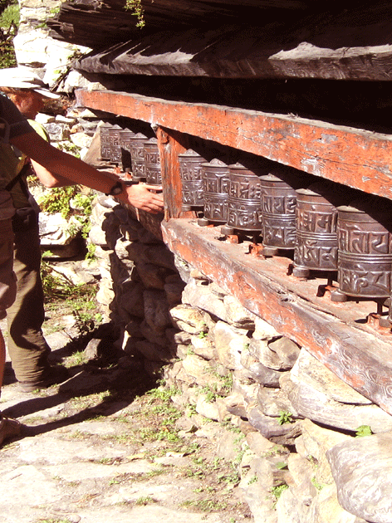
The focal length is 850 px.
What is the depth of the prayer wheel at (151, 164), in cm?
502.7
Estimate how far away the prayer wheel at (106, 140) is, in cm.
610.5
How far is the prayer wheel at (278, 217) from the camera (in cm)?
325.4
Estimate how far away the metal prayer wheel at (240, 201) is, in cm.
357.2
